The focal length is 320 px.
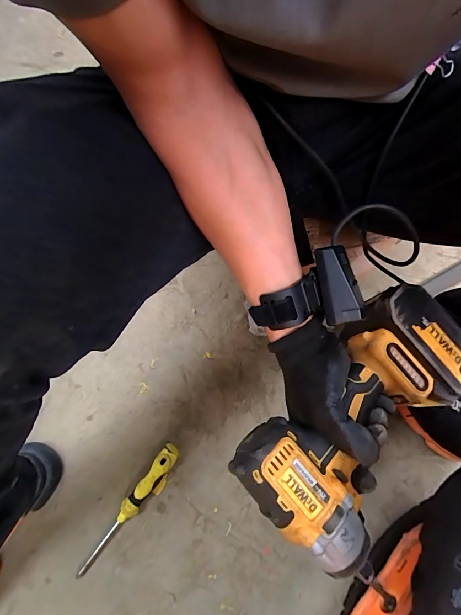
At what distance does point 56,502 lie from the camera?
19.04 inches

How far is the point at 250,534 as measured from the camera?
47.6cm

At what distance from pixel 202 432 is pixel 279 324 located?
1.034 ft

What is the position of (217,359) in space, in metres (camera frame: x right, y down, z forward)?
(-0.023, 0.092, 0.574)

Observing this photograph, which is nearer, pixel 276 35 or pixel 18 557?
pixel 276 35

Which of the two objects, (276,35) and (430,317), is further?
(430,317)

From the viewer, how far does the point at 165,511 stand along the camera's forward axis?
0.49 m

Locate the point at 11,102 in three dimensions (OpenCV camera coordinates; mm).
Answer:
(-152, -142, 224)

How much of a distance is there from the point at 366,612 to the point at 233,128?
41.3cm

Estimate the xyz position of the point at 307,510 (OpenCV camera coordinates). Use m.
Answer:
(0.058, 0.153, 0.243)

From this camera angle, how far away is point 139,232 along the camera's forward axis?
0.762ft

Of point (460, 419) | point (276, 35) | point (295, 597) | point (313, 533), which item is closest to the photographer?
point (276, 35)

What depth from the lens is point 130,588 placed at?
449mm

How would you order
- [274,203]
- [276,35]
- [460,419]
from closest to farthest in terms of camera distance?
[276,35] → [274,203] → [460,419]

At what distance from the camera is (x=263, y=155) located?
0.903 feet

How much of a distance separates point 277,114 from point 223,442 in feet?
1.49

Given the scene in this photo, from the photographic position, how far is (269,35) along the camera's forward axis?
193mm

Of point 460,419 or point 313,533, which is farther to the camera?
point 460,419

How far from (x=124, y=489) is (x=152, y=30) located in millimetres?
543

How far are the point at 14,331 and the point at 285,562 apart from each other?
0.50 metres

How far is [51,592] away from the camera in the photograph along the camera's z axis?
0.45 meters

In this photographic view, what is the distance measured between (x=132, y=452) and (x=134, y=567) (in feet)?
0.49

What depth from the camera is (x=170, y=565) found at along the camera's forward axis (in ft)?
1.51
